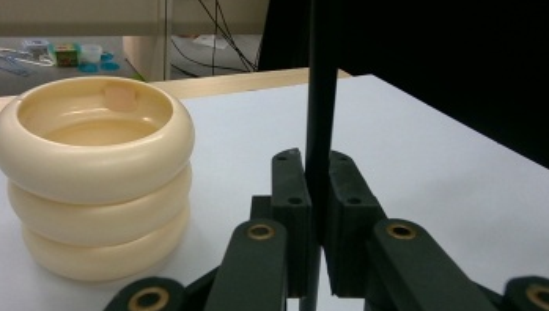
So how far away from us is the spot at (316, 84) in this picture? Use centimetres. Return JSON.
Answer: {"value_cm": 8.2}
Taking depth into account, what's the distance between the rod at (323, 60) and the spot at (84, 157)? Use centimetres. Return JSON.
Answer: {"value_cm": 13.5}
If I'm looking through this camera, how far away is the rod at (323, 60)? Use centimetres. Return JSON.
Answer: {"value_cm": 7.8}
